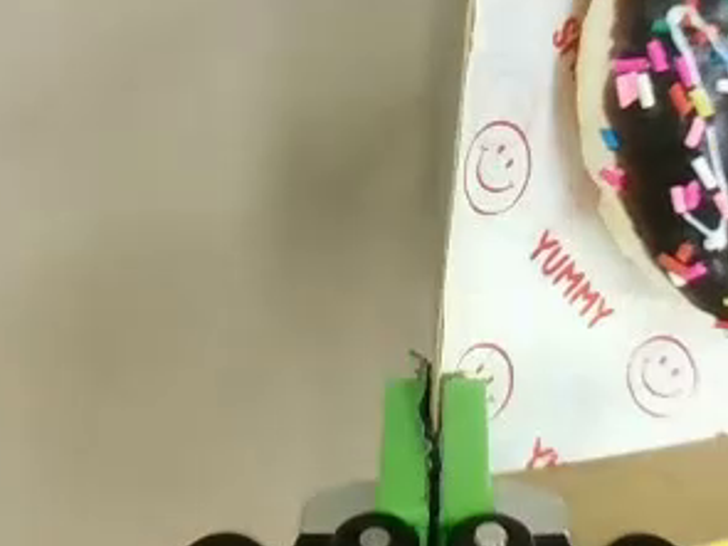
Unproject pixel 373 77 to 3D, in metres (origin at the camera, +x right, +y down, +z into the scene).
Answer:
(0.004, -0.081, 0.367)

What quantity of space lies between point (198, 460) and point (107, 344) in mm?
64

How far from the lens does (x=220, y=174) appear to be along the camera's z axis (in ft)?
1.187

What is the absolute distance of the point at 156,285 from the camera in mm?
364

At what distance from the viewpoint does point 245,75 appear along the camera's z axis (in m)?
0.357

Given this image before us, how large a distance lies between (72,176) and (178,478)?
0.136 metres

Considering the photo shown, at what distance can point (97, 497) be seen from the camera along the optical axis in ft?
1.228

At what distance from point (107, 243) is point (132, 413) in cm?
7.3

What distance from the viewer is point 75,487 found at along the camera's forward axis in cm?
37.2

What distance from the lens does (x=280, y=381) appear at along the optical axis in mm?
381

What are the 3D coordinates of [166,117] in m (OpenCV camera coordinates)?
(-0.081, -0.062, 0.354)

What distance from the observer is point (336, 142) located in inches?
14.49

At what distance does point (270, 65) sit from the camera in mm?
358

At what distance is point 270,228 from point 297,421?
0.277 feet

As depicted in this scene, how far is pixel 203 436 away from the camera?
0.379 metres

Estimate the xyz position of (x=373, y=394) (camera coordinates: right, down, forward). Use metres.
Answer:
(0.004, 0.053, 0.389)
